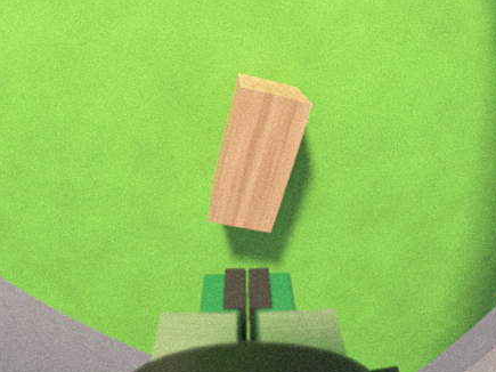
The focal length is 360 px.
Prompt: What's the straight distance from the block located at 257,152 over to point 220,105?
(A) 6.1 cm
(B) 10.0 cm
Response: (A) 6.1 cm

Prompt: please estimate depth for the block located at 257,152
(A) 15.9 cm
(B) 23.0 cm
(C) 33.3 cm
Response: (B) 23.0 cm

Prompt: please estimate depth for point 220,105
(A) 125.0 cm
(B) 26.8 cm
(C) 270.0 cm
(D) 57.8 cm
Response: (B) 26.8 cm

